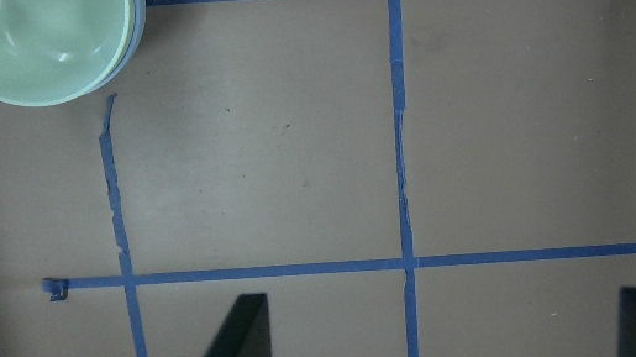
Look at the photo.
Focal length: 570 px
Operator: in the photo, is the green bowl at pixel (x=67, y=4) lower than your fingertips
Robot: no
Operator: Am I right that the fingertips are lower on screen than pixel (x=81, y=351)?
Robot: no
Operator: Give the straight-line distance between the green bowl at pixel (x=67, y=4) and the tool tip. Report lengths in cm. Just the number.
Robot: 40.8
